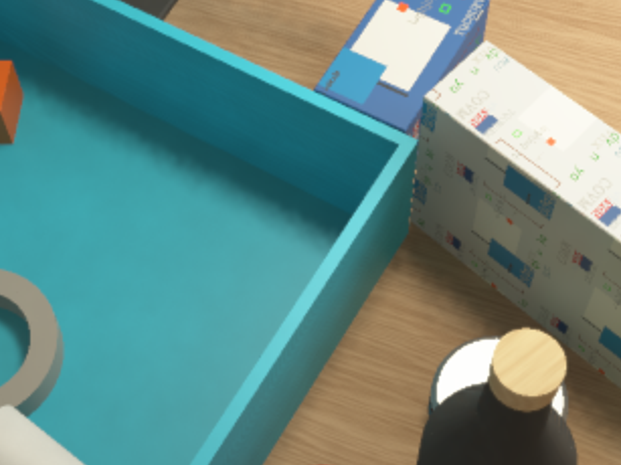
depth of the spot at pixel (502, 308)
A: 34.9 in
B: 21.6 in
C: 8.3 in
D: 13.4 in
A
Give me the range from the camera to the spot at pixel (344, 199).
A: 21.6 in
B: 35.7 in
B
Which one is less deep in the scene, the spot at pixel (77, 110) or the spot at pixel (179, 443)?
A: the spot at pixel (77, 110)
B: the spot at pixel (179, 443)
B
Measure how far the spot at pixel (361, 9) and the spot at pixel (502, 308) are from each other.
A: 32.9 in
B: 18.8 in
C: 57.6 in
D: 10.7 in
D
